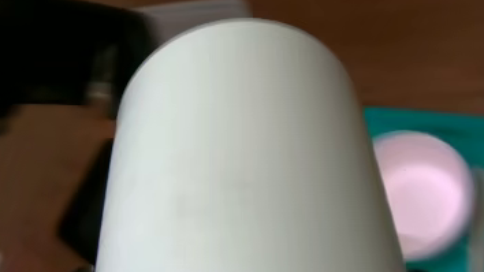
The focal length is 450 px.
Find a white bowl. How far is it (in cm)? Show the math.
Location: (424, 168)
Edges: (415, 133), (445, 248)
Size in pixels = √((445 − 415)² + (248 − 133)²) = 119 px
Physical size ≈ 11.5 cm
Depth = focal length × physical size ÷ size in pixels = 450 × 11.5 ÷ 119 = 43.5 cm
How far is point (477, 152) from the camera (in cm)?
43.5
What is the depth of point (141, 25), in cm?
25.8
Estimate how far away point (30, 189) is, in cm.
94.9
